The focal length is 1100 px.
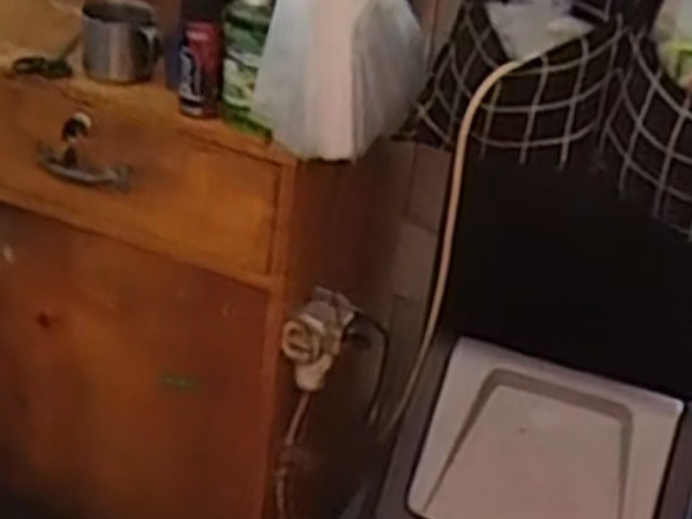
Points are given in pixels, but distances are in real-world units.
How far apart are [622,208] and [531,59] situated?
0.587ft

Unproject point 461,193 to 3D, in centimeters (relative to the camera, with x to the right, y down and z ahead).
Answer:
(12.3, -7.0, 116.7)

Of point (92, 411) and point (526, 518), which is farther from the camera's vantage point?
point (92, 411)

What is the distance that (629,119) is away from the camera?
3.556ft

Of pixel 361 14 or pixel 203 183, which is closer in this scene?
pixel 361 14

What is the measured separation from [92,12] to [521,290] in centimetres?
59.4

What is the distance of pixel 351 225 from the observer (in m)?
1.29

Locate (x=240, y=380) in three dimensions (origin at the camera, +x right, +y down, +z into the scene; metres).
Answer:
(-0.131, 0.150, 1.375)

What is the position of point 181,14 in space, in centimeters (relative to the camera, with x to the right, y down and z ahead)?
(-18.1, -27.1, 120.7)

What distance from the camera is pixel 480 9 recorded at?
1.10 meters

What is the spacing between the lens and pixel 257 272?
1.26 m

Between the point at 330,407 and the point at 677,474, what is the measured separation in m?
0.44

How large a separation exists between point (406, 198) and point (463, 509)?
1.385 ft

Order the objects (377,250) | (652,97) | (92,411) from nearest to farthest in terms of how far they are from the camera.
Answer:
(652,97) < (377,250) < (92,411)

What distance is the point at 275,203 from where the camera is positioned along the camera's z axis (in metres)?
1.20

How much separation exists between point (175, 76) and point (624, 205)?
51.9cm

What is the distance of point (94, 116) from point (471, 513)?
618 mm

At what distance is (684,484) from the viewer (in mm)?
1095

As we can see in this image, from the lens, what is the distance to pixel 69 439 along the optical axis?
1.62 m

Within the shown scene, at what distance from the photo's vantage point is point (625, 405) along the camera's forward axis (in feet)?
3.59

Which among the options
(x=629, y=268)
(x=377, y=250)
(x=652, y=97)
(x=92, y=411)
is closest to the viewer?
(x=652, y=97)

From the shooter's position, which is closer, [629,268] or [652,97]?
[652,97]

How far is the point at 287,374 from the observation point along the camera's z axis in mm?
1339
